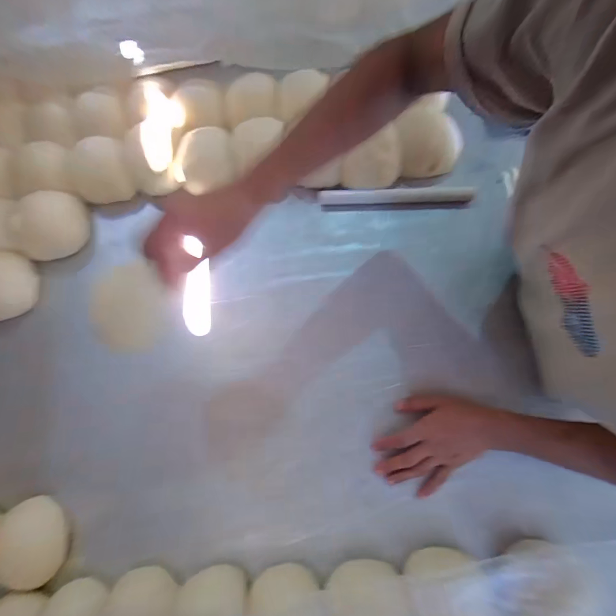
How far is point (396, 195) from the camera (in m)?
0.541
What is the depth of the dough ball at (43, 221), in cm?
56.5
